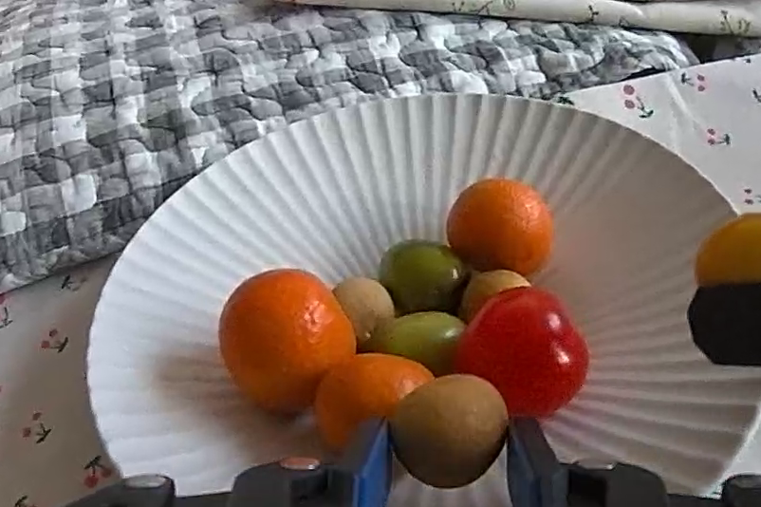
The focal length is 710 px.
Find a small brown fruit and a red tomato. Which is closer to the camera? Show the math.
Small brown fruit: at (451, 422), depth ≈ 14.0 cm
Red tomato: at (525, 346), depth ≈ 19.5 cm
Compare the depths: 14.0 < 19.5
Closer to the camera: small brown fruit
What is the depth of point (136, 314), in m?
0.22
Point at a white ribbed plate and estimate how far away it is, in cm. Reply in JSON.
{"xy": [319, 196], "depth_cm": 27.6}
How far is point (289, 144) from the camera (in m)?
0.28
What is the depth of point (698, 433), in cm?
17.3
